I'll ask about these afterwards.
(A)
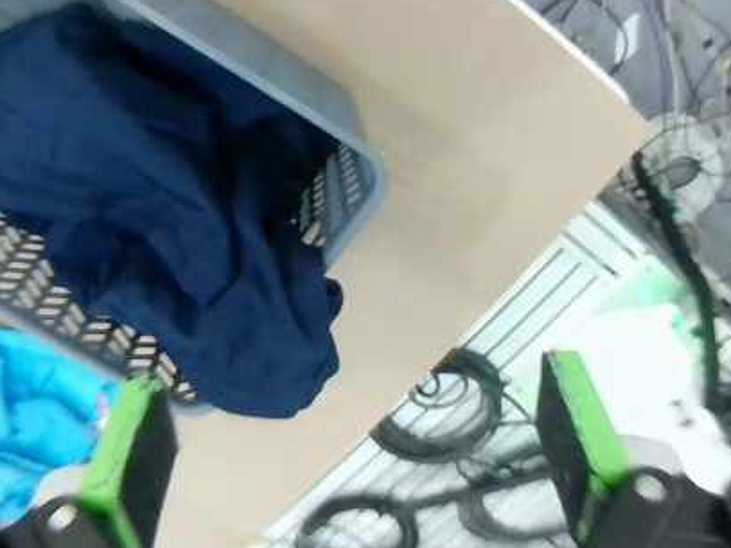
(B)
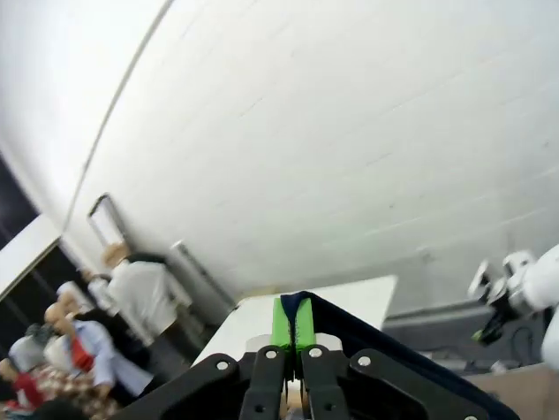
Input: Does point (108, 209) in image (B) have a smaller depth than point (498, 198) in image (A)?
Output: No.
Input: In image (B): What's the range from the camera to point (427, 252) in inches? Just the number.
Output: 68.7
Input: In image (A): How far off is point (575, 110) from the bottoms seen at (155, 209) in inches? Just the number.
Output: 11.8
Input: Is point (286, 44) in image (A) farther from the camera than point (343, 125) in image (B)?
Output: No.
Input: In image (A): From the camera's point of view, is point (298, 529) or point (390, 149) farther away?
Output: point (298, 529)
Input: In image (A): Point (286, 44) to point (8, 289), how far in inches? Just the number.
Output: 9.7
